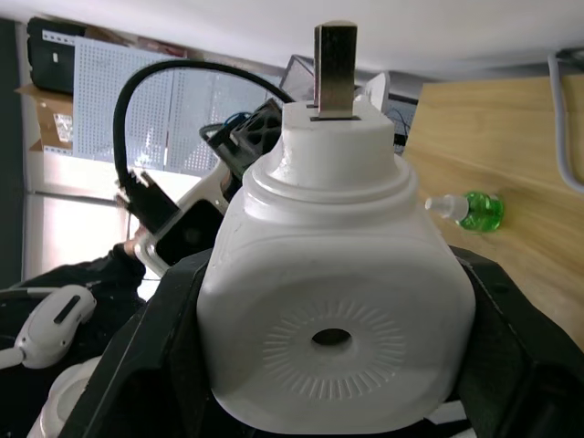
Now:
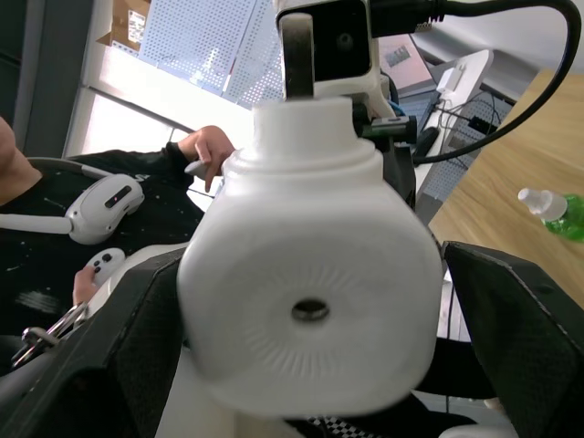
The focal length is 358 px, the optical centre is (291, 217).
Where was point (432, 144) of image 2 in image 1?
hidden
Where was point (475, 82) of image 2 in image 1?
[382, 103]
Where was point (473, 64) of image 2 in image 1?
[375, 88]
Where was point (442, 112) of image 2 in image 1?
hidden
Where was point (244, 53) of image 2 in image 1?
[174, 125]
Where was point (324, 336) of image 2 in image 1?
moved
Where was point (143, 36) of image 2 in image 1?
[74, 134]
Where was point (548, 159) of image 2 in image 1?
[450, 161]
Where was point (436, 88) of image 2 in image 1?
hidden
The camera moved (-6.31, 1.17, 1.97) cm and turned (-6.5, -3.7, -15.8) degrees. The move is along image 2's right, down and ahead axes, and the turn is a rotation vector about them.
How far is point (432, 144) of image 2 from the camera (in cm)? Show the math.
Match in image 1: hidden, so can't triangulate
Depth by eye ≈ 90.9 cm
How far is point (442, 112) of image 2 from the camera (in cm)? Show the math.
Match in image 1: hidden, so can't triangulate
Depth by eye ≈ 90.6 cm
